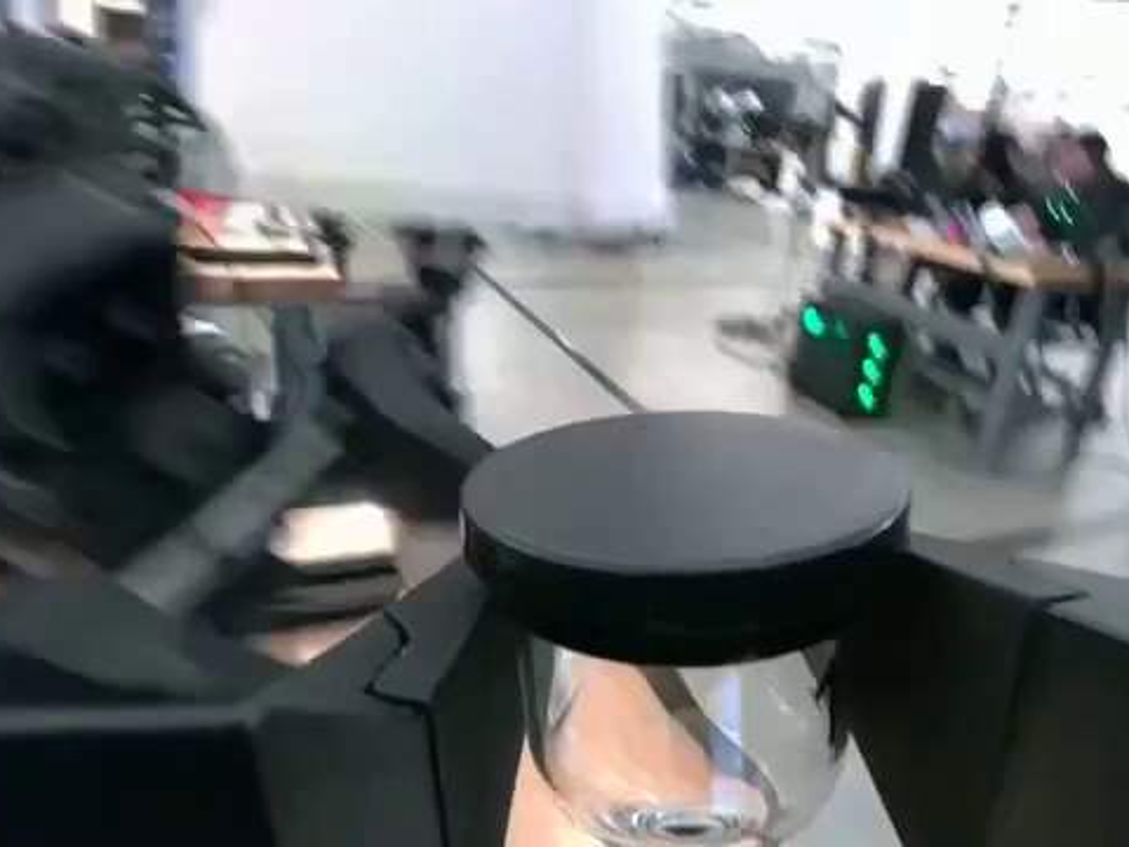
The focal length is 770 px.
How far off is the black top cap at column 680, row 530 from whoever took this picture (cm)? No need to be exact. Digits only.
8
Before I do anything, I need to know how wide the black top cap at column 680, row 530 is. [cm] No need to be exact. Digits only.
4
